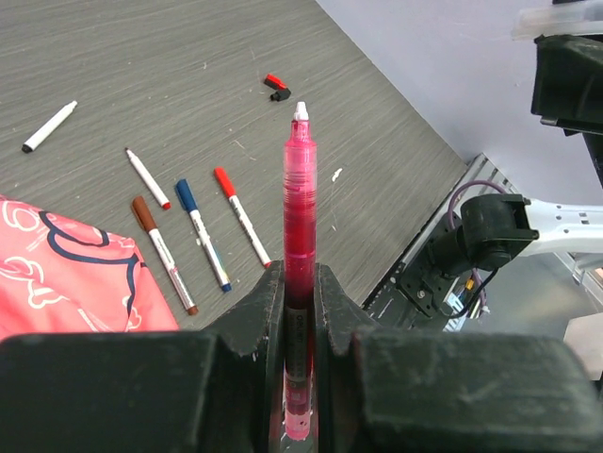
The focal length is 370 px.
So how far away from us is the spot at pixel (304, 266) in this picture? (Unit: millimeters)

112

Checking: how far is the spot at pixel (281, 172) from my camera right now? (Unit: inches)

20.1

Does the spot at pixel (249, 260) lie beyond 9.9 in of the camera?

yes

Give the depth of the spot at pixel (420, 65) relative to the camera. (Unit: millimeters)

728

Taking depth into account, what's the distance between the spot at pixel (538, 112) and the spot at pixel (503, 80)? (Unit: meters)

0.521

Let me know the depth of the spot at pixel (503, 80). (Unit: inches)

25.9

